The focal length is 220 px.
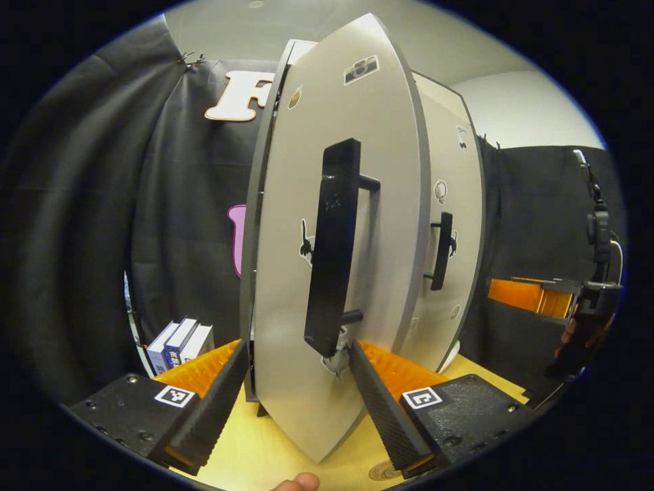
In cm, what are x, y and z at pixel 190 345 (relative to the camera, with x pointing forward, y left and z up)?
(34.4, 27.9, -23.9)

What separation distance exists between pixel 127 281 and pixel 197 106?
678mm

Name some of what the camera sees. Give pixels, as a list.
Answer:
- pale wooden tabletop (248,443)
- round coaster (385,470)
- long black handle (334,252)

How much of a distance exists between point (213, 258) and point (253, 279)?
1.176 ft

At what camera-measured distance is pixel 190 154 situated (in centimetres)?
51.7

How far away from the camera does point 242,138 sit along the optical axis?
55.8 centimetres

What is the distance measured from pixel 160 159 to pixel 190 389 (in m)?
0.689

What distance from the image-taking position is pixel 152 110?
0.363m

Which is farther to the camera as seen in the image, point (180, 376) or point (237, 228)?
point (237, 228)

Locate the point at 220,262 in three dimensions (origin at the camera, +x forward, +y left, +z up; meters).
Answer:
(0.593, 0.317, -0.059)

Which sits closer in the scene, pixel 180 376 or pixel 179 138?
pixel 180 376

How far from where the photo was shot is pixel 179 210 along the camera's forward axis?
20.81 inches

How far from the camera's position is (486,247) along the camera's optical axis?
698 mm

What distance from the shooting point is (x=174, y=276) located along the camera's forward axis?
21.15 inches

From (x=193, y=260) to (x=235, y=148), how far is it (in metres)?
0.409

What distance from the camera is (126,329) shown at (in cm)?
38.5

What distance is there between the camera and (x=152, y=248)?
0.479 metres

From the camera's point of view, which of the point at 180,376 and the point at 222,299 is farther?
the point at 222,299
